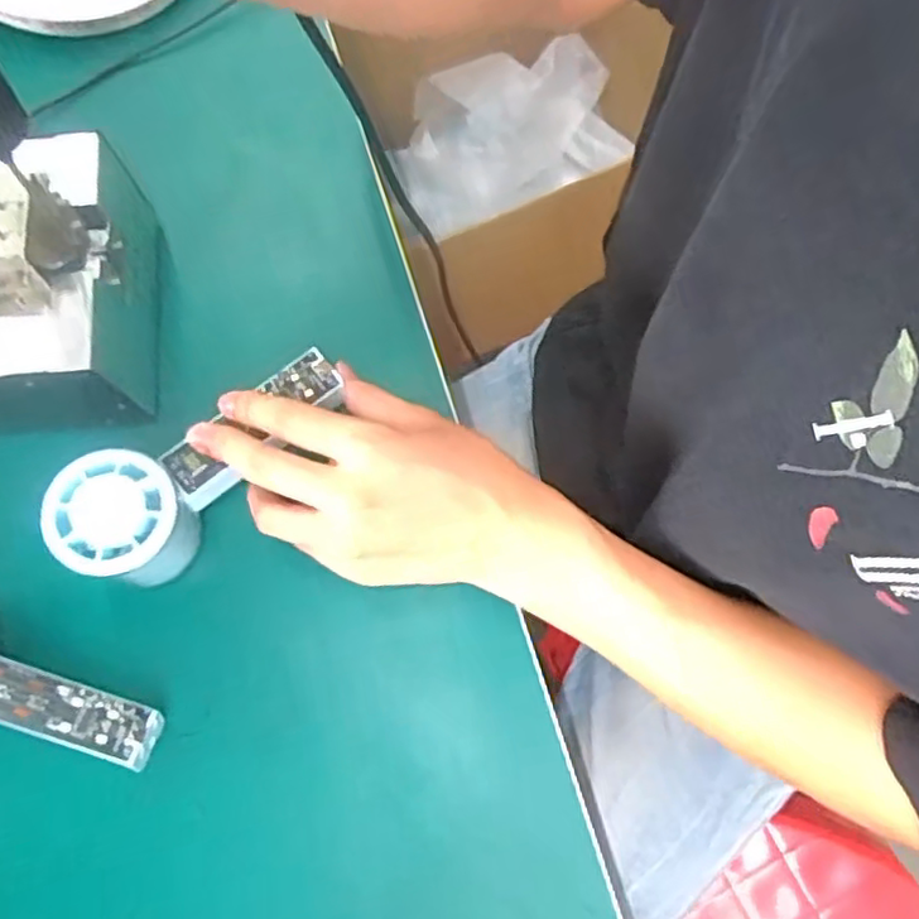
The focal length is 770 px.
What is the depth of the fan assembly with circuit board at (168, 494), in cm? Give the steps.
Edges: (44, 544), (343, 402)
Real size ≈ 16.6 cm
Size in pixels = √((343 - 44)² + (544 - 402)²) = 331 px
Depth = focal length · real size / size in pixels = 770 · 16.6 / 331 = 38.6 cm
